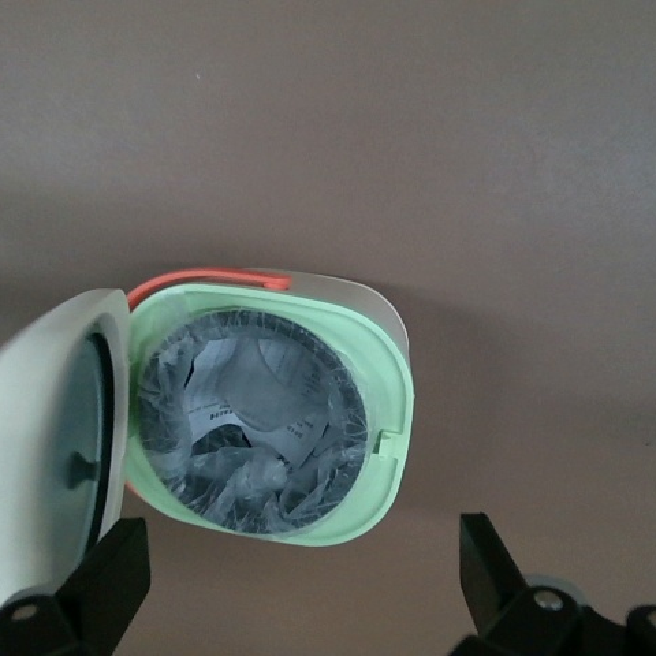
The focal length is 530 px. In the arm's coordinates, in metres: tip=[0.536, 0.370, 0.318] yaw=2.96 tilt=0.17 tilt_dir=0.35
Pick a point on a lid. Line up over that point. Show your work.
Lid: at (15, 466)
Going straight down, the gripper lands at: (365, 365)
Error right in the image ~ -0.132 m
Error up in the image ~ -0.014 m
Image right, in the arm's axes = (cos(yaw), sin(yaw)) = (cos(2.96), sin(2.96)) = (-0.984, 0.181)
Image up, in the arm's axes = (-sin(yaw), cos(yaw)) = (-0.181, -0.984)
Move = error right * image right + error up * image up = -0.132 * (-0.984, 0.181) + (-0.014) * (-0.181, -0.984) = (0.132, -0.010) m
Target = tip + move = (0.536, 0.370) + (0.132, -0.010) = (0.668, 0.360) m
Length of the move = sqrt(0.132**2 + (-0.010)**2) = 0.132 m
Lined up already (within 0.02 m)? 0.132 >= 0.02, so no
